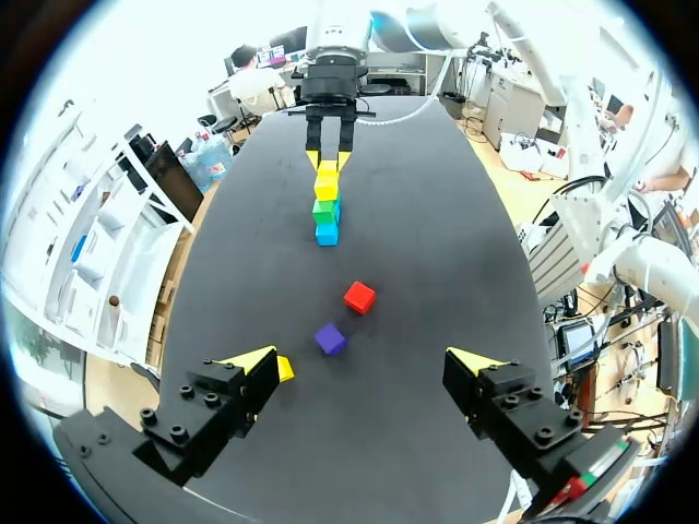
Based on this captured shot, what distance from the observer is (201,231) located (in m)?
0.438

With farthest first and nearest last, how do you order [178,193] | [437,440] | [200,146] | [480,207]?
[200,146], [178,193], [480,207], [437,440]

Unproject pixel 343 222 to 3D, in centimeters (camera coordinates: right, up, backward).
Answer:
(-3.0, 8.1, -40.5)

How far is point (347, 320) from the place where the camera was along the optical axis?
319mm

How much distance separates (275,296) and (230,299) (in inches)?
3.50

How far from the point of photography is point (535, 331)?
27.4 centimetres

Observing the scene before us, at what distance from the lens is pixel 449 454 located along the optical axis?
0.210 metres

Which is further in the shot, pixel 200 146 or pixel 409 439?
pixel 200 146

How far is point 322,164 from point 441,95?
2538 millimetres

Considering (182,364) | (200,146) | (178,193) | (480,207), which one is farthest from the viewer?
(200,146)

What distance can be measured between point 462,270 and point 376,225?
0.165 m

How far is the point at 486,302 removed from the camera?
309 millimetres

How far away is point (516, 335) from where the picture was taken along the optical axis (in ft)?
0.910

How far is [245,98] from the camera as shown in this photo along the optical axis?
1.470 metres

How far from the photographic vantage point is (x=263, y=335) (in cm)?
31.6

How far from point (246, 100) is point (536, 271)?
2.411 m

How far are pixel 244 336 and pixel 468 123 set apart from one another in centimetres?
275.6

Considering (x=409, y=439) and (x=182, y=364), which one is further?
(x=182, y=364)

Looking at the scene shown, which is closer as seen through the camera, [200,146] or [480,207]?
[480,207]

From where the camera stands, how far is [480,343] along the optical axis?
0.925ft

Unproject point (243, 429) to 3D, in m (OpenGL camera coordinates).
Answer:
(-0.044, -0.061, -0.062)

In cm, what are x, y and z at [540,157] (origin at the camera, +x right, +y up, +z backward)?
(158.4, 96.6, -138.7)

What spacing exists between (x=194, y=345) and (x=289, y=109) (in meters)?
0.867
